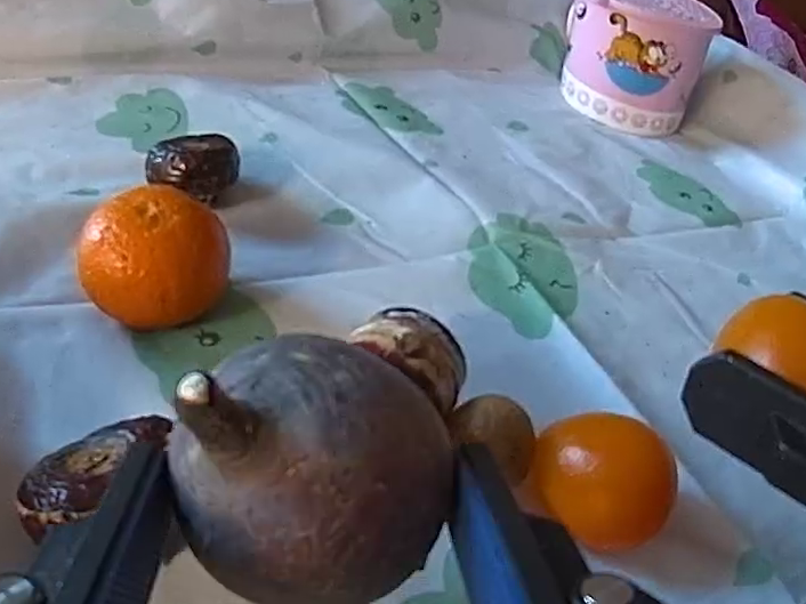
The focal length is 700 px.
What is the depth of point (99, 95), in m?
0.337
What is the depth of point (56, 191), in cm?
26.5
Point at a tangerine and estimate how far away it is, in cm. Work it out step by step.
Pixel: (153, 256)
Opposite edges: (76, 272), (228, 242)
Size in the image = √((228 - 76)² + (272 - 242)²) = 155 px
Actual size ≈ 4.6 cm
Distance = focal length · actual size / size in the image = 700 · 4.6 / 155 = 20.8 cm
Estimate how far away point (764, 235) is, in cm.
31.2
